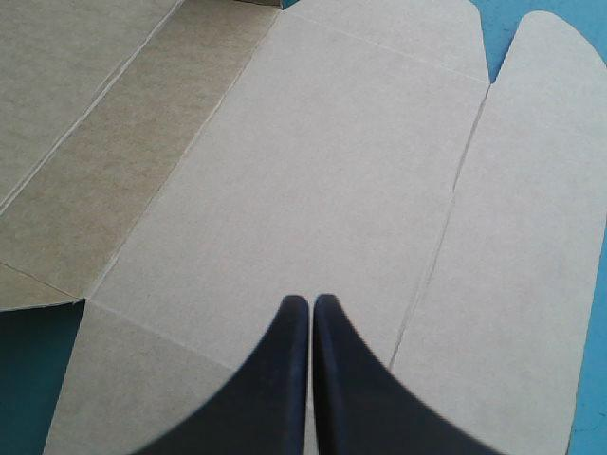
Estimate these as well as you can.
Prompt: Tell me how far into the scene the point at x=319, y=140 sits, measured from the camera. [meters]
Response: ~0.35 meters

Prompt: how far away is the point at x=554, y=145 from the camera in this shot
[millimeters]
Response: ~353 millimeters

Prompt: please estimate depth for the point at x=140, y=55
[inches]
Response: ~15 inches

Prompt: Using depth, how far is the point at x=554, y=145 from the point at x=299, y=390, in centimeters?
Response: ~34 centimeters

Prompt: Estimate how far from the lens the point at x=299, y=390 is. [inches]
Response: ~3 inches

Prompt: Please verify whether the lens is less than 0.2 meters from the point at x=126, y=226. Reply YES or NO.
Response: NO

